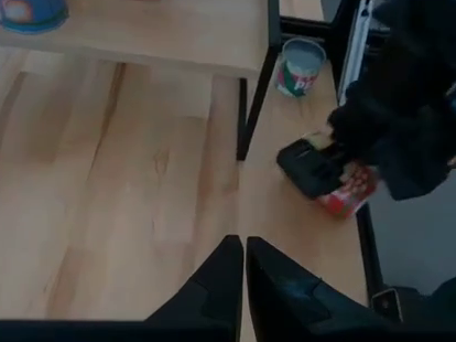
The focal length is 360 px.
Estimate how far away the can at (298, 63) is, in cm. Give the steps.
Actual size ≈ 8.6 cm
Opposite edges: (284, 94), (310, 40)
Size in pixels = √((310 − 284)² + (94 − 40)²) = 60 px
Distance = focal length × actual size ÷ size in pixels = 360 × 8.6 ÷ 60 = 51.6 cm
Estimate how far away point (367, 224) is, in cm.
44.7
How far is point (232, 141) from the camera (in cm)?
49.0
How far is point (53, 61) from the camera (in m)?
0.53
